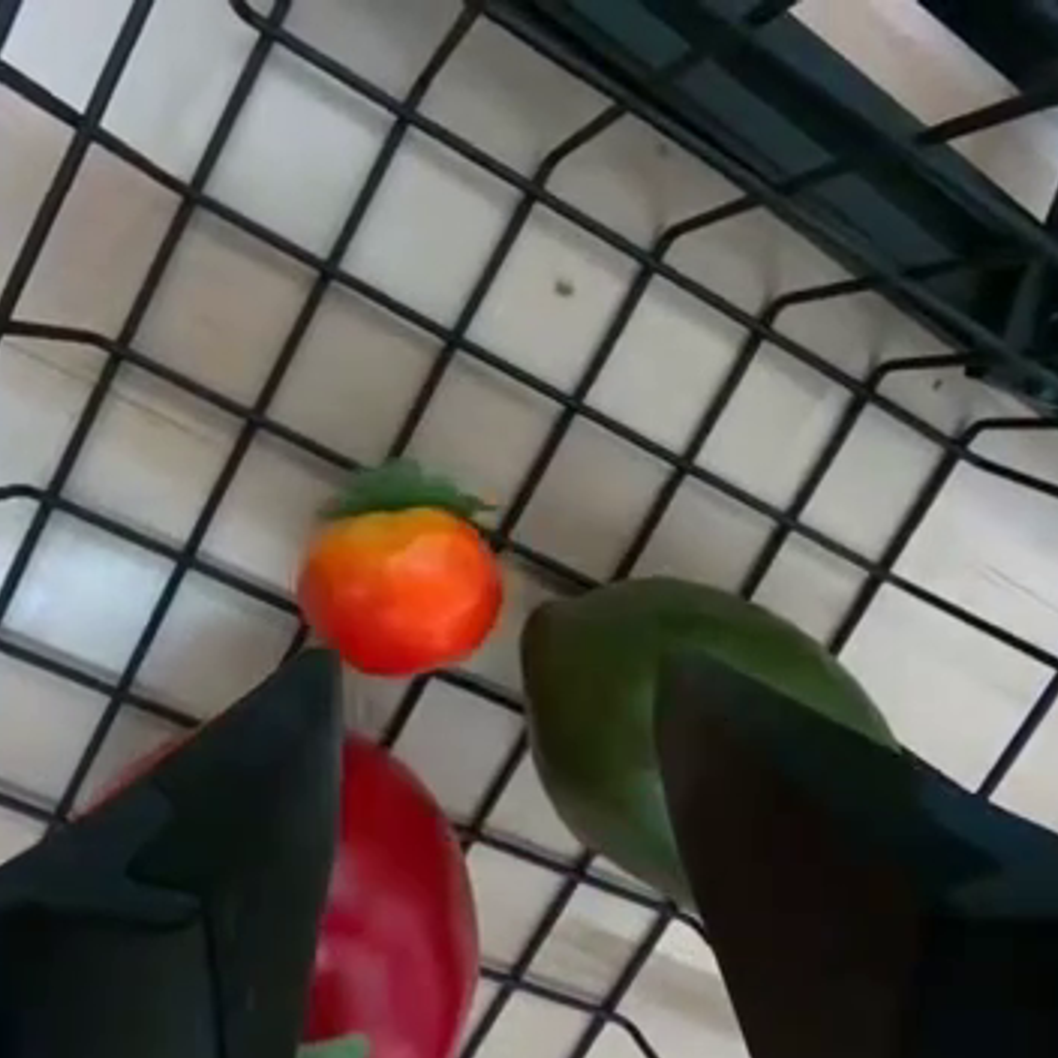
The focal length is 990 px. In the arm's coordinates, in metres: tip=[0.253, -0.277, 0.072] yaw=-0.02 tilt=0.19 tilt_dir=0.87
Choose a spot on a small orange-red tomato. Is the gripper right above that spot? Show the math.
Small orange-red tomato: at (398, 581)
Spot straight below the gripper: (459, 589)
Error right in the image ≈ -0.009 m
Error up in the image ≈ 0.002 m
Image right, in the arm's axes = (cos(yaw), sin(yaw)) = (cos(-0.02), sin(-0.02)) = (1.000, -0.020)
Image up, in the arm's axes = (-sin(yaw), cos(yaw)) = (0.020, 1.000)
Move = error right × image right + error up × image up = -0.009 × (1.000, -0.020) + 0.002 × (0.020, 1.000) = (-0.009, 0.002) m
New position = tip + move = (0.253, -0.277) + (-0.009, 0.002) = (0.244, -0.275) m
Length of the move = √((-0.009)² + 0.002²) = 0.009 m
Lined up (within 0.02 m)? 0.009 < 0.02, so yes
